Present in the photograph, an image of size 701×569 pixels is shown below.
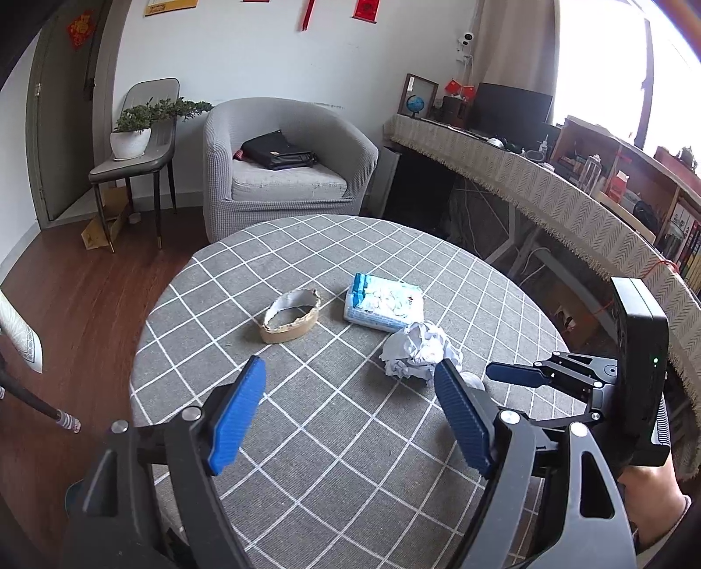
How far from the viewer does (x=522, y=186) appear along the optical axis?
744 mm

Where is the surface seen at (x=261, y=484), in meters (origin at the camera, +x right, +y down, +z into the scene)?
(-0.051, 0.115, 0.122)

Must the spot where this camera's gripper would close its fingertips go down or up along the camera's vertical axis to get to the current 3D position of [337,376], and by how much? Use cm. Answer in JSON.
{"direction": "down", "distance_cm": 3.0}

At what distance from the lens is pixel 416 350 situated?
0.188 m

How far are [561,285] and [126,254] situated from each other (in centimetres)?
197.2

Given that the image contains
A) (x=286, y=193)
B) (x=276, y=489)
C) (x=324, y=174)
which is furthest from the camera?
(x=324, y=174)

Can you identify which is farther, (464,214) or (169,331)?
(464,214)

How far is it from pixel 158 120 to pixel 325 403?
1368 mm

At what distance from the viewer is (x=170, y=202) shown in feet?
4.340

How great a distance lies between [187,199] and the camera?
135.2 centimetres

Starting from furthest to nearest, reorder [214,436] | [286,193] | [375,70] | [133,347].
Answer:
[375,70] > [286,193] > [133,347] > [214,436]

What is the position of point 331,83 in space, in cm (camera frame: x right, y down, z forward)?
(-9.4, -118.0, 120.6)

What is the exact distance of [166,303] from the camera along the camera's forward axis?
205mm

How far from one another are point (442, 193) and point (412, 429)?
1.693 m

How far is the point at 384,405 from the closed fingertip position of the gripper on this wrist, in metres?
0.078

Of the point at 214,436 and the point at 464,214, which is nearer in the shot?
the point at 214,436

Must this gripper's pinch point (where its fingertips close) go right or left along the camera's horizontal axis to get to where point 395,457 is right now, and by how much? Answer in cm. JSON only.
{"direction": "right", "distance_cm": 3.2}

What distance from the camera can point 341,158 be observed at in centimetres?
108.9

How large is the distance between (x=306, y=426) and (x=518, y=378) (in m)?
0.176

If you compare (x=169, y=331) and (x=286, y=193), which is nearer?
(x=169, y=331)

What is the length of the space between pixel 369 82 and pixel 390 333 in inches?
64.03

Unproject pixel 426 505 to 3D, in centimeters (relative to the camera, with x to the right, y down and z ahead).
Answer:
(5.0, 13.8, 12.6)

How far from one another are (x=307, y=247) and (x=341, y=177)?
90.2cm

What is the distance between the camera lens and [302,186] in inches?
38.69

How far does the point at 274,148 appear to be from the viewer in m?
1.101

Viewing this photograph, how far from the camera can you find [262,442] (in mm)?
144

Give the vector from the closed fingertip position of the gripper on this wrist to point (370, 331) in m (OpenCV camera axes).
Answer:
(0.020, 0.002, 0.108)
